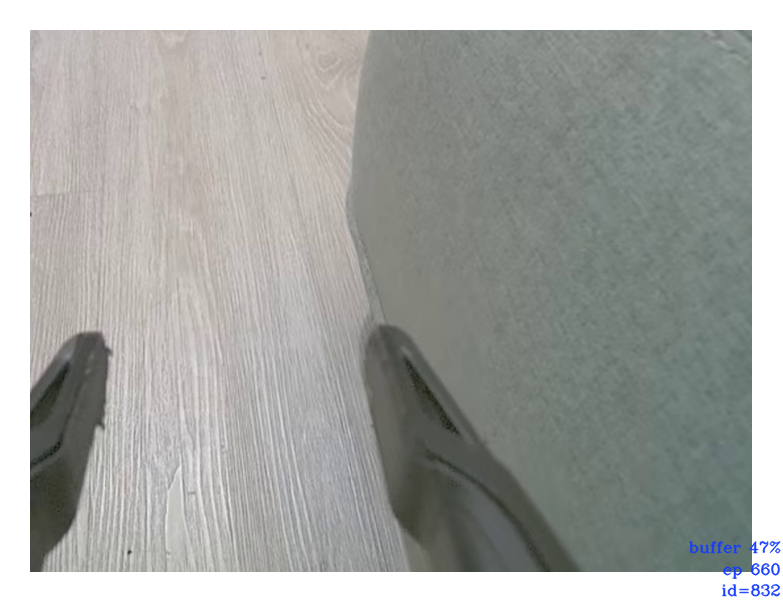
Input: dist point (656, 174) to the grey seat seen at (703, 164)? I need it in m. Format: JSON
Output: {"answer_m": 0.012}
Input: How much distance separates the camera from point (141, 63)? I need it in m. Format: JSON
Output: {"answer_m": 0.726}
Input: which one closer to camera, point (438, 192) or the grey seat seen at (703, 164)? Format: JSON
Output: {"answer": "grey seat seen at (703, 164)"}
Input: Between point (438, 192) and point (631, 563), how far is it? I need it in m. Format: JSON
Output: {"answer_m": 0.146}
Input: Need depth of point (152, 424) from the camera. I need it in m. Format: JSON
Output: {"answer_m": 0.450}
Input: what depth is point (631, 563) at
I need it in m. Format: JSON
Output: {"answer_m": 0.185}
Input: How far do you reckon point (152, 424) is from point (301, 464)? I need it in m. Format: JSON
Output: {"answer_m": 0.108}
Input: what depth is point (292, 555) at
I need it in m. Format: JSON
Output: {"answer_m": 0.413}
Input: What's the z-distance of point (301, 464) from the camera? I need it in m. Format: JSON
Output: {"answer_m": 0.450}
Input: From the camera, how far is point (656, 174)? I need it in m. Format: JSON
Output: {"answer_m": 0.177}
